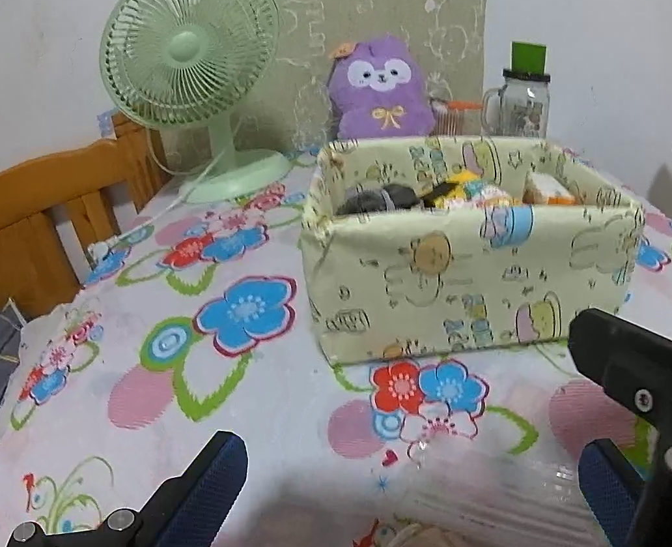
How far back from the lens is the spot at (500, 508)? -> Approximately 15.1 centimeters.
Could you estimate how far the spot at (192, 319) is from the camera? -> Approximately 30.6 centimeters.
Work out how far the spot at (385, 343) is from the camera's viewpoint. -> Approximately 22.7 centimeters.
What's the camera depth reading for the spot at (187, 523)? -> Approximately 7.2 centimeters.
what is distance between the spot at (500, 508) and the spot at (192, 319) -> Approximately 25.6 centimeters.
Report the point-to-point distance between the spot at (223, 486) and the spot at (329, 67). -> Approximately 64.0 centimeters.
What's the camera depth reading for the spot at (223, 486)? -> Approximately 9.2 centimeters.
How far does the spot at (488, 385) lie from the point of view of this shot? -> Approximately 21.5 centimeters.
